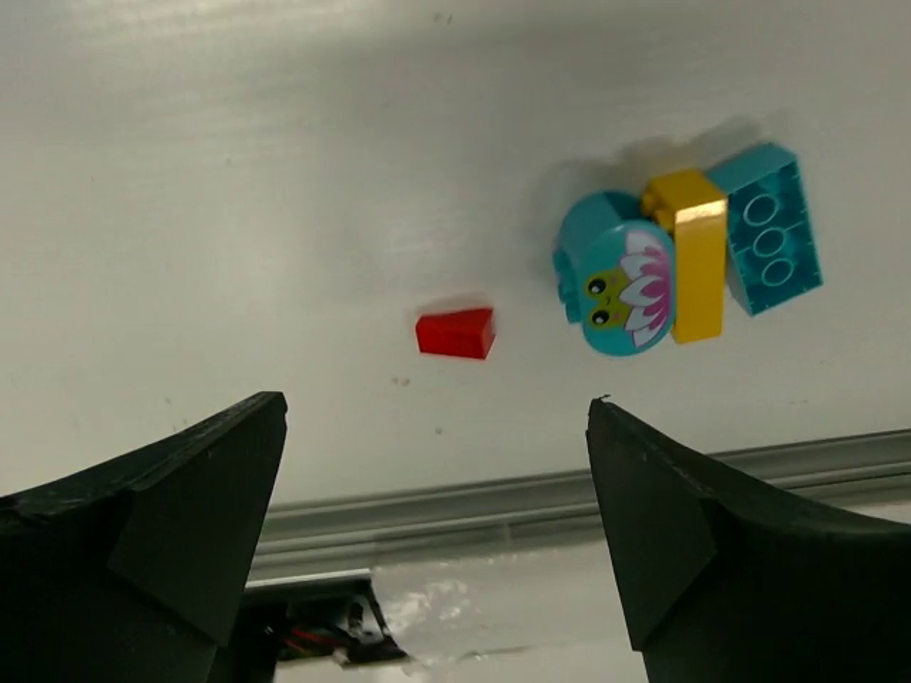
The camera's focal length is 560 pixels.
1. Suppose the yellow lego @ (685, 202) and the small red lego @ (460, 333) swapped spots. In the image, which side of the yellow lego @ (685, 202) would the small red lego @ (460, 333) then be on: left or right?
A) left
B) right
B
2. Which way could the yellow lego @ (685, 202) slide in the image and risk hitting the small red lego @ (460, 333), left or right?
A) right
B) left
B
